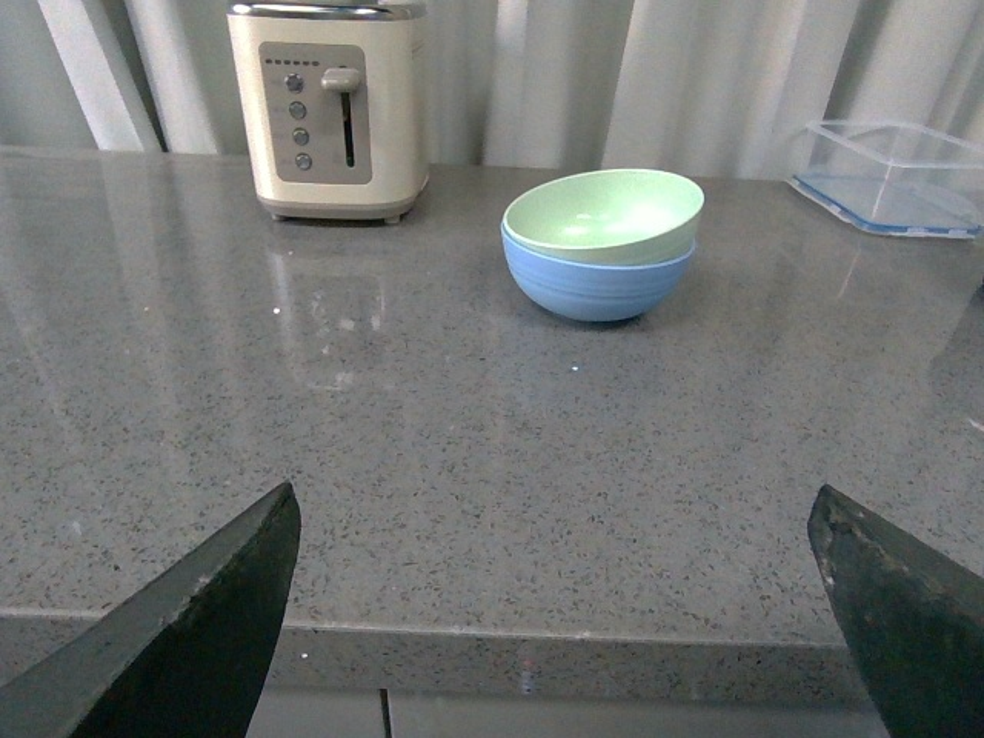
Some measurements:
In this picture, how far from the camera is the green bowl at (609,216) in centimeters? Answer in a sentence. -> Seen from the camera, the green bowl at (609,216) lies at a depth of 47.7 cm.
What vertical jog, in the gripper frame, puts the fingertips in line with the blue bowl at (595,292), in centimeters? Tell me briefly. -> The gripper should go 7.8 cm down.
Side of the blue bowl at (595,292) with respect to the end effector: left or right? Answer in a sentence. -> To grasp the blue bowl at (595,292), the jaws have to slide right.
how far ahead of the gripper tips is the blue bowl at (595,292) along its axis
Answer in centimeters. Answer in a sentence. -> The approach depth from the fingertips to the blue bowl at (595,292) is about 28.5 cm.
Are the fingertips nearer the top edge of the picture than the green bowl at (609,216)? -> No.
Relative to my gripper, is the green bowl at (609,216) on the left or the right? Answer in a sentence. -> For alignment with the green bowl at (609,216), the direction of travel is right.
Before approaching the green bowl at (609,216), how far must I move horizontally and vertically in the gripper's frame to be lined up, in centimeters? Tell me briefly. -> The gripper should go 8.3 cm right and 6.0 cm down.
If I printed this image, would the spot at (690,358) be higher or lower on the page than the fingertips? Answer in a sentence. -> The spot at (690,358) is higher in the image.
